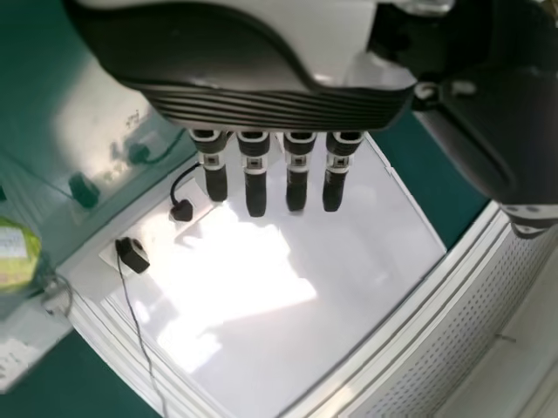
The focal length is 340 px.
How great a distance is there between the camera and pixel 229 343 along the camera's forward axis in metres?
0.602

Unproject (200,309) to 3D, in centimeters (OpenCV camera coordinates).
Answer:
(-15.7, 19.8, 58.8)

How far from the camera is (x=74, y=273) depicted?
452mm

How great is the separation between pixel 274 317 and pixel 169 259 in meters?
0.227

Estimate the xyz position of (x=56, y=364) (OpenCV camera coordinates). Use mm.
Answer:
(-411, 293, 480)

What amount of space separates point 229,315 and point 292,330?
130 mm

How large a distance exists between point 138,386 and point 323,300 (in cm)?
39.7

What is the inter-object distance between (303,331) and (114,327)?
0.362 meters

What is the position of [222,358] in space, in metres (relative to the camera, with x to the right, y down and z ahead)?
(-0.120, 0.299, 0.595)

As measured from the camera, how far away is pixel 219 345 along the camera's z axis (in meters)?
0.595

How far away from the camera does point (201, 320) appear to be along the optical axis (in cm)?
58.7

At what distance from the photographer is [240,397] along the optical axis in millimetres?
600

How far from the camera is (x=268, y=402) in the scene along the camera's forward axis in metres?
0.618

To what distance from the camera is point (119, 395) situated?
516 millimetres

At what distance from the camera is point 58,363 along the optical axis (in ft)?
1.582

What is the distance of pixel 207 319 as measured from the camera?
0.591 meters

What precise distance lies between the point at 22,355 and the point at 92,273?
201mm

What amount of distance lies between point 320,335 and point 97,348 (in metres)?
0.432
